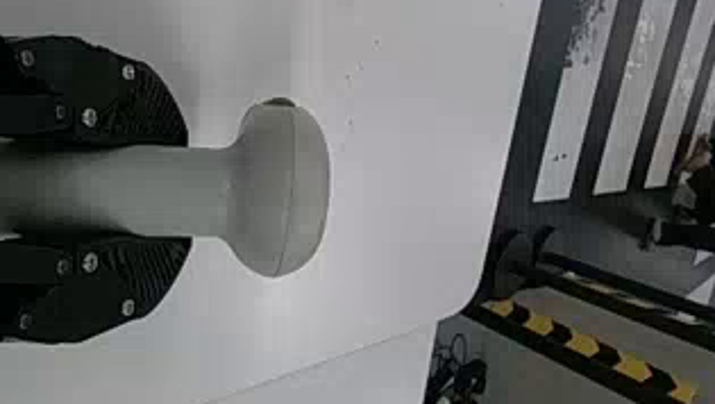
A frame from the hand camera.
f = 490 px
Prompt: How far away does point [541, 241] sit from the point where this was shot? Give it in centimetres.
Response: I'd say 248.7cm.

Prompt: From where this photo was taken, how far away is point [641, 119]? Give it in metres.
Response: I'd estimate 3.039m.

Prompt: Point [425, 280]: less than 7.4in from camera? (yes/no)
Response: no

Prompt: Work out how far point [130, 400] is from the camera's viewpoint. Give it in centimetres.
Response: Approximately 26.7cm.

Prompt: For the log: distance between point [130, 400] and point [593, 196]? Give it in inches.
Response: My estimate is 116.7in.

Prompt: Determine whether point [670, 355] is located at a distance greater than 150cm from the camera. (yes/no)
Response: yes

